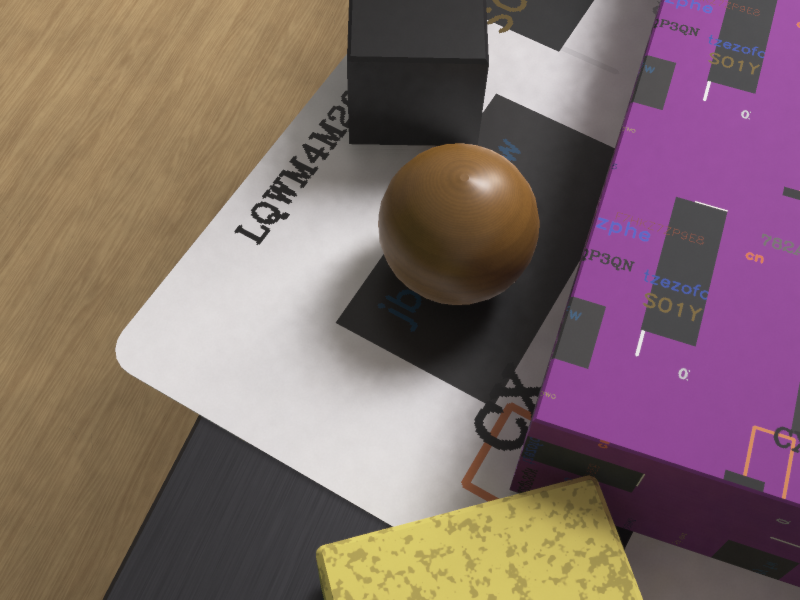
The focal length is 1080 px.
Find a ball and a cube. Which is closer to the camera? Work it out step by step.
Ball: pixel (458, 224), depth ≈ 35.3 cm
Cube: pixel (416, 71), depth ≈ 39.2 cm
Compare the depths: 35.3 < 39.2
Closer: ball
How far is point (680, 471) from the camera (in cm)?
30.6
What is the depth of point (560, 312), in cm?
39.7
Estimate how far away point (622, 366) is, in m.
0.32
